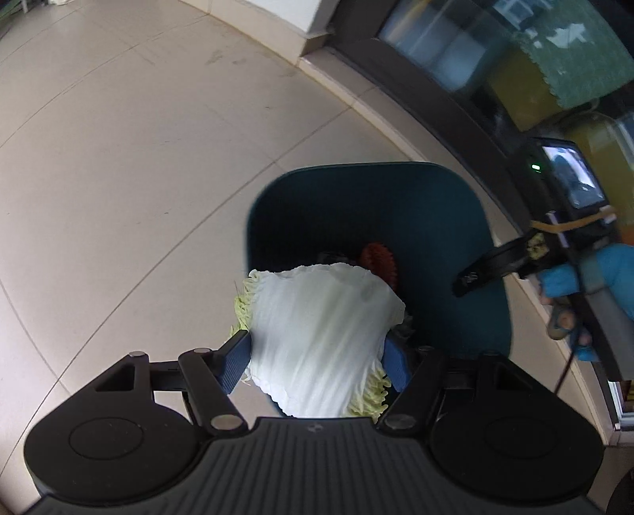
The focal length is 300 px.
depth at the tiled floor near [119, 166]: 17.9 in
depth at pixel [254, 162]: 21.4 in
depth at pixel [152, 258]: 17.4 in
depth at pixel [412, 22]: 19.9 in
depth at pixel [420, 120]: 27.2 in
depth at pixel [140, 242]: 17.3 in
